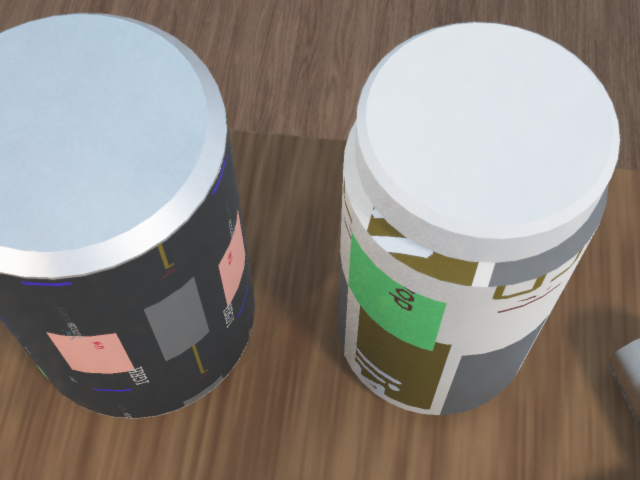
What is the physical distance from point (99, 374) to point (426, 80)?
0.395 feet

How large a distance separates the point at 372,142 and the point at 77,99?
71 millimetres

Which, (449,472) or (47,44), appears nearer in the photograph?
(47,44)

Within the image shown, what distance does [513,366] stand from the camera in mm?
267

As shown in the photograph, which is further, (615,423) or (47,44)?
(615,423)

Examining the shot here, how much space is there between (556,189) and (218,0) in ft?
3.645

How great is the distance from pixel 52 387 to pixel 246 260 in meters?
0.081

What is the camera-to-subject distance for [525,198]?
190 millimetres

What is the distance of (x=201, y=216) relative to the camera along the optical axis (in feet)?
0.689

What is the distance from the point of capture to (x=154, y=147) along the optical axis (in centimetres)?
20.8

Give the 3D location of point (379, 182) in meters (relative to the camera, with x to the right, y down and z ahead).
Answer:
(0.013, -0.012, 0.194)

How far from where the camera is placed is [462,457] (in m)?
0.285

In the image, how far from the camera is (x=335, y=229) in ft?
1.061

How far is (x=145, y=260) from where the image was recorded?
0.666 ft

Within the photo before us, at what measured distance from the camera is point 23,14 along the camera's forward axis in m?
1.230

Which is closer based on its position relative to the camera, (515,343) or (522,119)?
(522,119)

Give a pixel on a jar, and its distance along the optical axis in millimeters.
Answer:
(466, 209), 189 millimeters

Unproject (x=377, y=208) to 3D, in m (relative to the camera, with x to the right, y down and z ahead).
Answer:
(0.013, -0.007, 0.203)
